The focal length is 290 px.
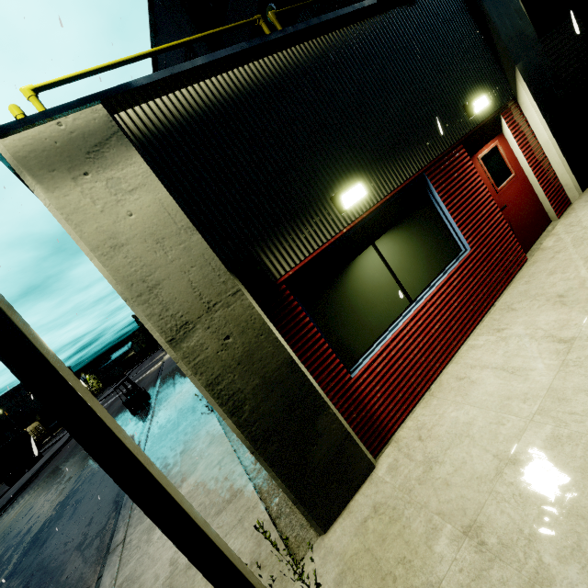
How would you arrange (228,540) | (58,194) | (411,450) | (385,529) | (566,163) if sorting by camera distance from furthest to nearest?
(566,163) → (228,540) → (411,450) → (385,529) → (58,194)

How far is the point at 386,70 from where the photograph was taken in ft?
15.3

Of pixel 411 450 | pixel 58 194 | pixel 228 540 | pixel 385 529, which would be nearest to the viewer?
pixel 58 194

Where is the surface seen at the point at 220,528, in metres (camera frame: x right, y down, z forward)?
(-1.08, 3.43, 4.30)

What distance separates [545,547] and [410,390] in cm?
210

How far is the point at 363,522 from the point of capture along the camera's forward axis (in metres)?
3.02

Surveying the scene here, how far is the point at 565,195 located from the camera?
6305 mm

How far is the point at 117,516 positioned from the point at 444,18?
42.6ft

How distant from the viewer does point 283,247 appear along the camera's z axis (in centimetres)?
362

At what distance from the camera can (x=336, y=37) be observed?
4.35m

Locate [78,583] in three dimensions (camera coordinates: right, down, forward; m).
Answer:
(-4.35, 5.86, 5.94)

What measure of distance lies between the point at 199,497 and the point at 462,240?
21.3 ft

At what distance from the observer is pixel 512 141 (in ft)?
19.2

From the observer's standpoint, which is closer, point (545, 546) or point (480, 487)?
point (545, 546)

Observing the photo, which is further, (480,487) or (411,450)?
(411,450)

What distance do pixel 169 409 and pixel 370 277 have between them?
12.3 metres

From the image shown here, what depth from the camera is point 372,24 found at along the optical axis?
4672 millimetres

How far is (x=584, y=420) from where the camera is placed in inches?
101

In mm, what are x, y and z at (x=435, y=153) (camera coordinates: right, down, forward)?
(2357, -2327, 4883)

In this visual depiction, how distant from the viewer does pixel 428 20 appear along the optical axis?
17.1ft

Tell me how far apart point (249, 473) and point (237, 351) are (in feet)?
11.4

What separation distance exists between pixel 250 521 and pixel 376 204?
4778 millimetres

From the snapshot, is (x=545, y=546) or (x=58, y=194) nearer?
(x=545, y=546)
